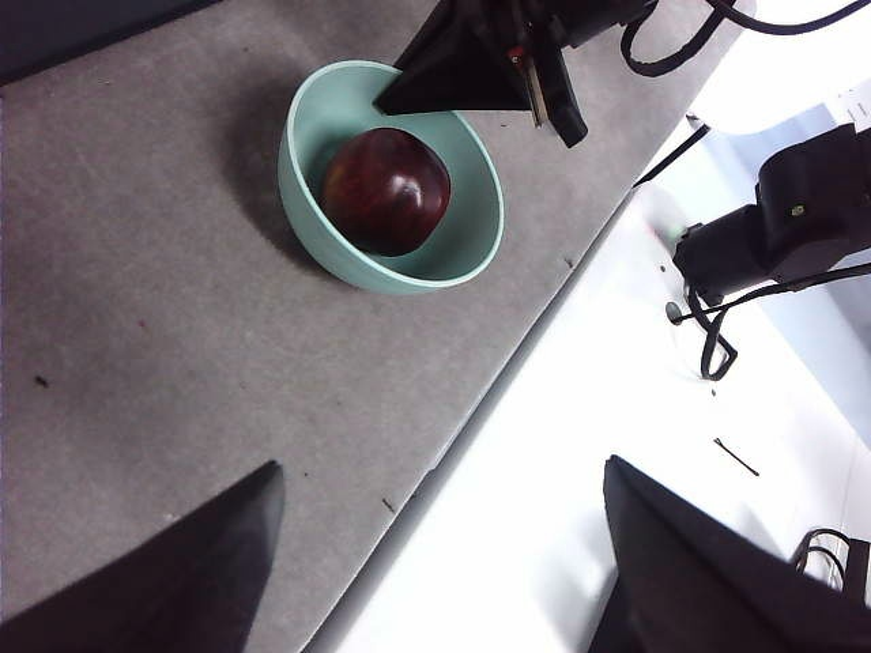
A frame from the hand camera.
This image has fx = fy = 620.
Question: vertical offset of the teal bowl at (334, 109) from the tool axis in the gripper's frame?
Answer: Up by 6.5 cm.

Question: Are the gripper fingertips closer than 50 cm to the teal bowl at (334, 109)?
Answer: Yes.

